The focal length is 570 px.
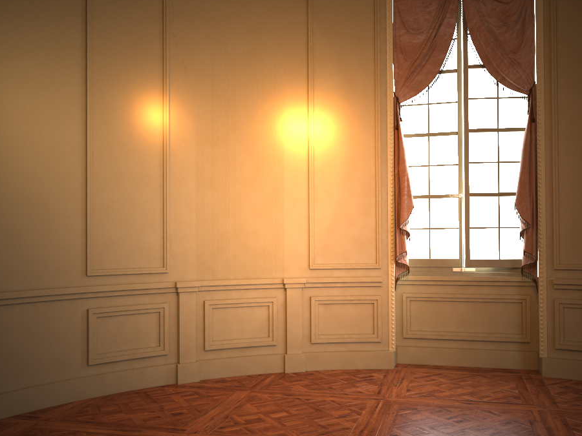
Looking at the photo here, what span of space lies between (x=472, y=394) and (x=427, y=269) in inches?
58.5

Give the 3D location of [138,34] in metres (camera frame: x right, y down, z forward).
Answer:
(-1.30, -1.56, 4.98)

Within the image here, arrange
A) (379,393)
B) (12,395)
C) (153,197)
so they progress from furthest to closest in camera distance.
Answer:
(153,197) > (379,393) > (12,395)

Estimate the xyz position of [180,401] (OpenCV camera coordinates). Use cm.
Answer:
(-86, 142, 443)

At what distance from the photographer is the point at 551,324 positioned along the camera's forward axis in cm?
507

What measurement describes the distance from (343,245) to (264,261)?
776mm

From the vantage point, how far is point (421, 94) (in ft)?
18.9

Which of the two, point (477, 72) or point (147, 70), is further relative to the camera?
point (477, 72)

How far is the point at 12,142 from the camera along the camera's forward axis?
4.22 m

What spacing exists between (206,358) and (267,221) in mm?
1367

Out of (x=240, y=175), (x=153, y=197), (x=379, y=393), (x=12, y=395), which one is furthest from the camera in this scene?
(x=240, y=175)

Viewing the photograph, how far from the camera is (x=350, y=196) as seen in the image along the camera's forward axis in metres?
5.56

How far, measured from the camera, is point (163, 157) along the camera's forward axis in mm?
5056

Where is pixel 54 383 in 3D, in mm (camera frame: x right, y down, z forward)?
(-1789, 1254, 4367)

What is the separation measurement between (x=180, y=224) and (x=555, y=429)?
3338mm

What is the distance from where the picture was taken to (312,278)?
545 centimetres

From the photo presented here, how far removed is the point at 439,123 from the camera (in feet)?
18.7

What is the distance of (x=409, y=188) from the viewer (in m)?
5.41

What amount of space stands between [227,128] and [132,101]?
0.88 m

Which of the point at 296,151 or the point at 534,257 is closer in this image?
the point at 534,257

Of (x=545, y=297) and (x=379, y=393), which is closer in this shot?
(x=379, y=393)

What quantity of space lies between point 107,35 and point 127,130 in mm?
781

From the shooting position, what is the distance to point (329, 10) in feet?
18.5
